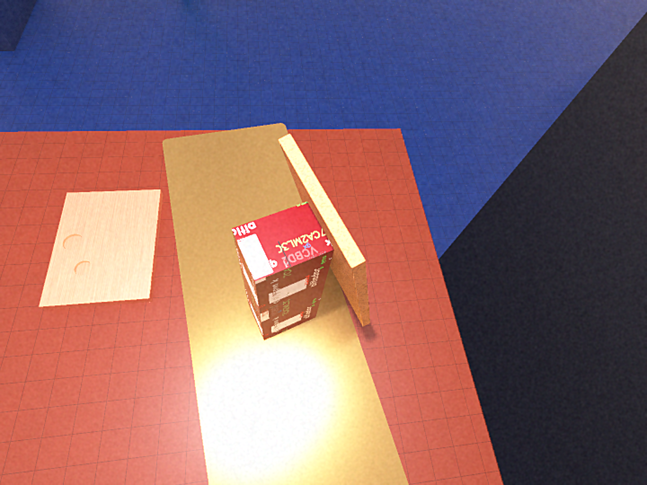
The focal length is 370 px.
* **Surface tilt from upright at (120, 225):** 90 deg
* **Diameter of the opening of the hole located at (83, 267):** 2.0 cm
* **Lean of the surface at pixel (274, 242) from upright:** 90 deg
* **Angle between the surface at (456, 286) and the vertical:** 0 deg
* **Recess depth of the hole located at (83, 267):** 0.4 cm
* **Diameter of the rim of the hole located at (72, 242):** 2.4 cm
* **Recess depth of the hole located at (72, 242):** 0.4 cm
